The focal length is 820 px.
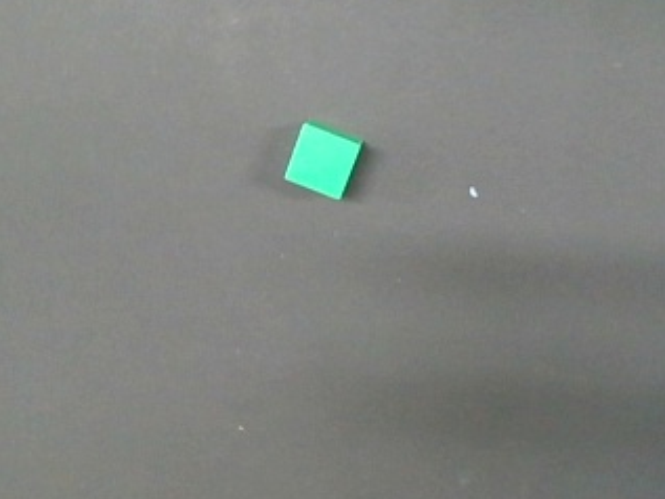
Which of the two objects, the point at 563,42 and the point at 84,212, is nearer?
the point at 563,42

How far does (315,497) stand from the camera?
568 mm

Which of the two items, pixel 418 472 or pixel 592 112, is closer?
pixel 592 112

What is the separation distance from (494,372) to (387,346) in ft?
0.243

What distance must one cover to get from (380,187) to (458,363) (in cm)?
12.9

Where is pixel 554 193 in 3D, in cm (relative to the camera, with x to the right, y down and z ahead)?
(14.0, -3.5, 51.0)

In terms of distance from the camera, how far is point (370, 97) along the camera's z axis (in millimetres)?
507

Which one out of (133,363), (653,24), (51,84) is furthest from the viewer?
(133,363)

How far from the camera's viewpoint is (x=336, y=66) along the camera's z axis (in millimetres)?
504

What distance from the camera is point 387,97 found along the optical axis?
50.6 cm

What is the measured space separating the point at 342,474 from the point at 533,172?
244mm

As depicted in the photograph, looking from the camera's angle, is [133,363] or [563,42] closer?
[563,42]

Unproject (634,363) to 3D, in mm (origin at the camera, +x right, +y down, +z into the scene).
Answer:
(202, 76, 528)

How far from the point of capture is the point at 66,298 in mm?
551

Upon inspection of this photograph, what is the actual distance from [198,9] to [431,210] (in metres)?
0.186

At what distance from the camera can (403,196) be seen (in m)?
0.518

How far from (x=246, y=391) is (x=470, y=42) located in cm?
26.9

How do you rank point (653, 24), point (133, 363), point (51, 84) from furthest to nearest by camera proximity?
1. point (133, 363)
2. point (51, 84)
3. point (653, 24)

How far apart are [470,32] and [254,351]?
246mm

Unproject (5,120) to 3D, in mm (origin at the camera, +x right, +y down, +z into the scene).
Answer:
(-205, -80, 528)

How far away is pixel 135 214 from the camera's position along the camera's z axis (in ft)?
1.754

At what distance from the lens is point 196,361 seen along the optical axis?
0.554 m

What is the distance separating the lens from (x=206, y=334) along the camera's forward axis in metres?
0.548
